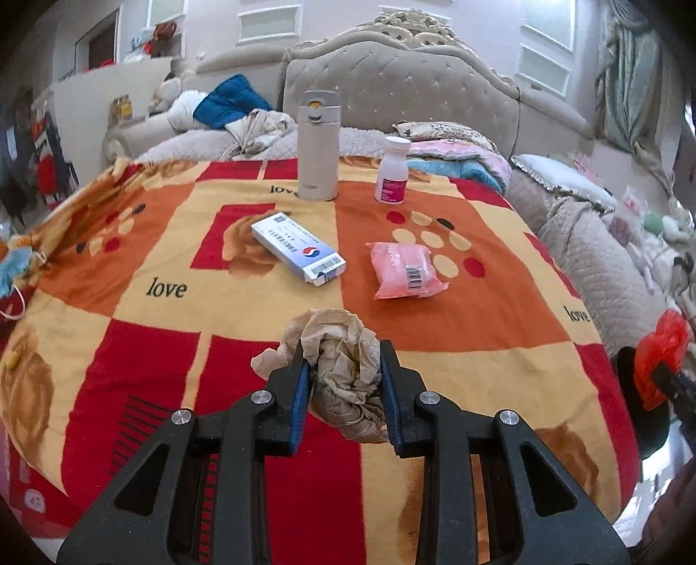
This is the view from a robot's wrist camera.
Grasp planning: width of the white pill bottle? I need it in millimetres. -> about 46mm
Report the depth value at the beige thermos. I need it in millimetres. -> about 348mm
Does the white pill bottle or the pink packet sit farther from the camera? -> the white pill bottle
